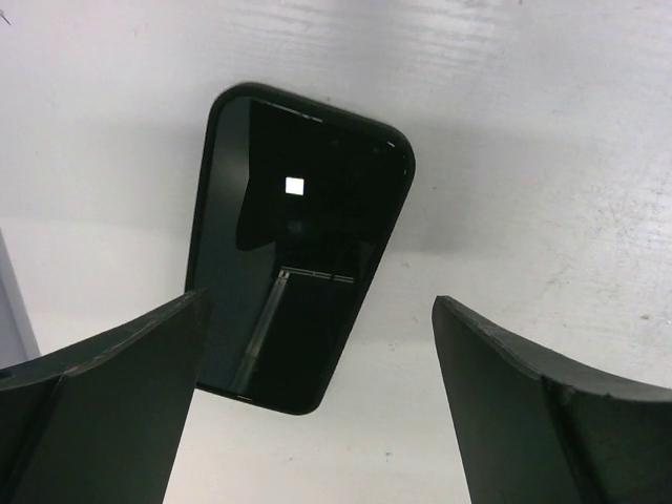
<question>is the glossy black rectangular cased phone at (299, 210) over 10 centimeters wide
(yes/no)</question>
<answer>no</answer>
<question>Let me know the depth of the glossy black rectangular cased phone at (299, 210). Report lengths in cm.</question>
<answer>16.2 centimeters</answer>
